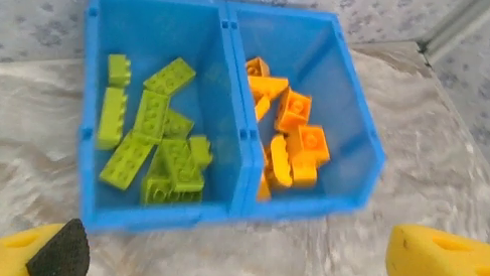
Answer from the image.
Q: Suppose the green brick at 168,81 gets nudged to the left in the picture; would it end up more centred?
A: no
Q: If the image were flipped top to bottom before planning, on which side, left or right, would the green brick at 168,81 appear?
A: left
